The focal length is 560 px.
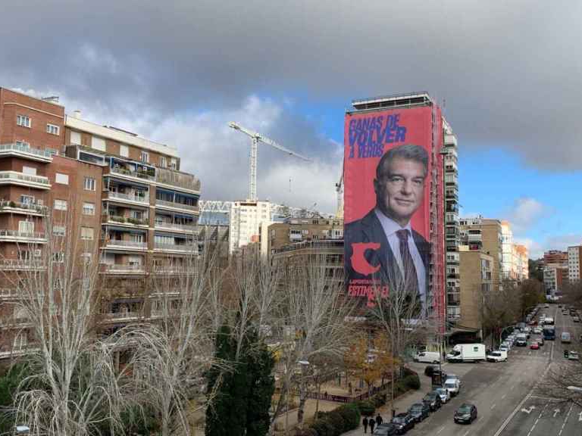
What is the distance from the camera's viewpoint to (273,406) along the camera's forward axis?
4104 cm

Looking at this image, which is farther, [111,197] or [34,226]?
[111,197]

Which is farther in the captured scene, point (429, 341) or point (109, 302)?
point (429, 341)

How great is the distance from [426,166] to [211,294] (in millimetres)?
53162

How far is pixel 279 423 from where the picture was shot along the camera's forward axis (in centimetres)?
3824

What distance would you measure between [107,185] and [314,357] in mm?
26730

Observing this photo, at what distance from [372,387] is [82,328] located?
4211cm

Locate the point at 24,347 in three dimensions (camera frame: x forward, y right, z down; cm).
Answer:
(2430, -1175, 574)

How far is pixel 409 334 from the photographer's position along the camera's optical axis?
54344 mm

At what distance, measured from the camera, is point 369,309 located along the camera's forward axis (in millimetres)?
63572

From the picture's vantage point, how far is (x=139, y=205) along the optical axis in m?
56.3

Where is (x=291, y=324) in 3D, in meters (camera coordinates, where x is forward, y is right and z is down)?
(42.68, 0.02, 8.11)

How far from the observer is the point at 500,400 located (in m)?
48.4

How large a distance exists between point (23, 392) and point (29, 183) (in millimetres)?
35342

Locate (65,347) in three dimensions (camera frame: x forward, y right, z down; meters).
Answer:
(14.22, -5.80, 3.33)

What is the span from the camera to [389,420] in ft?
138

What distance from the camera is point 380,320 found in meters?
61.1

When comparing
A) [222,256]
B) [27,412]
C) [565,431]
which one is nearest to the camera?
[27,412]

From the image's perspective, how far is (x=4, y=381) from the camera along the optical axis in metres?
21.0

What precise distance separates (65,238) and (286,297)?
36.7 meters

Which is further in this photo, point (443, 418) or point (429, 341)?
point (429, 341)

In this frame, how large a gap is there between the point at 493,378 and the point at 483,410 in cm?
1486

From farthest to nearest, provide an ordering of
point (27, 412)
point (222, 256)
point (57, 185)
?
1. point (222, 256)
2. point (57, 185)
3. point (27, 412)
